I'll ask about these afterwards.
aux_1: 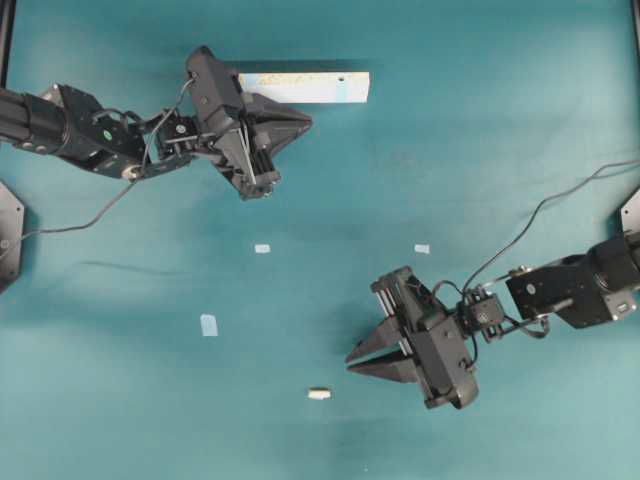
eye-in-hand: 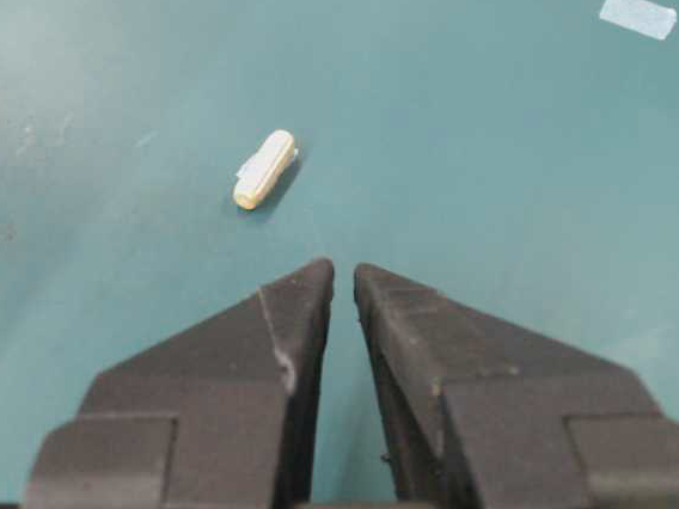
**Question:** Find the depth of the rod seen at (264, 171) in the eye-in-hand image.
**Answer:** approximately 207 mm

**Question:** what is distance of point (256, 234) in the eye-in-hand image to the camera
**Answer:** approximately 202 mm

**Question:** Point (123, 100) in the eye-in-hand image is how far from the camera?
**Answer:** approximately 215 mm

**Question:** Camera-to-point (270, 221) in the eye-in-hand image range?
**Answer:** approximately 205 mm

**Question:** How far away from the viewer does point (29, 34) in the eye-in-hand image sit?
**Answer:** approximately 220 mm

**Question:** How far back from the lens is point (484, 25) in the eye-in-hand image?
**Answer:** approximately 258 mm

